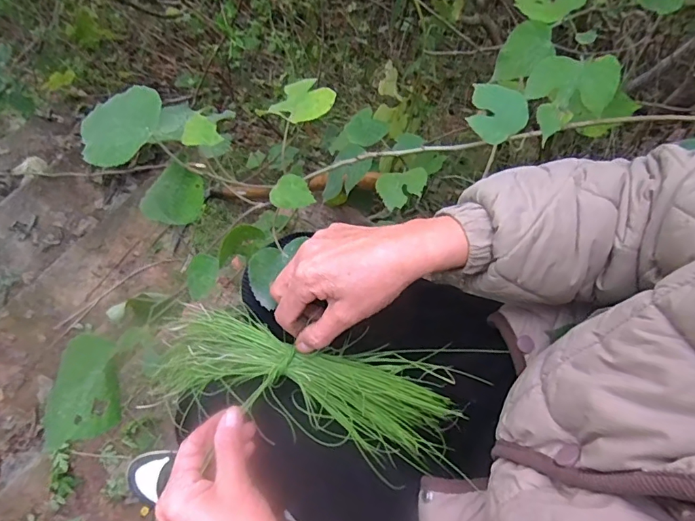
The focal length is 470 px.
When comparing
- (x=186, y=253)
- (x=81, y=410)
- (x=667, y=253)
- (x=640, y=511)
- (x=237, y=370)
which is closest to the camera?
(x=640, y=511)

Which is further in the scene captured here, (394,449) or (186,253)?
(186,253)

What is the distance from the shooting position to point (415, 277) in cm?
31.5

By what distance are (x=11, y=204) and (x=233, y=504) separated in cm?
133.6

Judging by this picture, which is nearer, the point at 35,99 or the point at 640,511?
the point at 640,511

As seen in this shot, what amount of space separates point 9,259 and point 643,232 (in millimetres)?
1432

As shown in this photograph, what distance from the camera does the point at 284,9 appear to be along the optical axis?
2.800 ft

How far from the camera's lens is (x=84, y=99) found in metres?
1.620

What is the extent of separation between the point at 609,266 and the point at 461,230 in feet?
0.388

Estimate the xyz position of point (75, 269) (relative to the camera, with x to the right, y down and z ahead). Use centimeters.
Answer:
(-61.0, 2.1, 104.4)

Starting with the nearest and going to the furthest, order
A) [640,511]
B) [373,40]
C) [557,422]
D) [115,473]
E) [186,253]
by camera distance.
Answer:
[640,511]
[557,422]
[115,473]
[373,40]
[186,253]

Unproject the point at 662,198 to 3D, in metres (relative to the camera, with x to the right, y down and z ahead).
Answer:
(0.206, -0.041, 0.304)

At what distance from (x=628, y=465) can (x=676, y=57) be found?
84.6 cm

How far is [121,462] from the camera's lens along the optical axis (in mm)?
750

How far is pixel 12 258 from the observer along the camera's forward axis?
1235 mm

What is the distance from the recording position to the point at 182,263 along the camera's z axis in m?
1.047

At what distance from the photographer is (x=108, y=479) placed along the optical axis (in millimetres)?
740

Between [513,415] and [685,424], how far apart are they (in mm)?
110

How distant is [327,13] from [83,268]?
755 millimetres

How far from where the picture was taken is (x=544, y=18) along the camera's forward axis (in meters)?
0.425

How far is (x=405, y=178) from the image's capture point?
1.871 feet

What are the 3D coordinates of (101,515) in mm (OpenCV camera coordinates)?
(-388, 402, 734)

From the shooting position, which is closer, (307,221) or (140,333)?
(140,333)
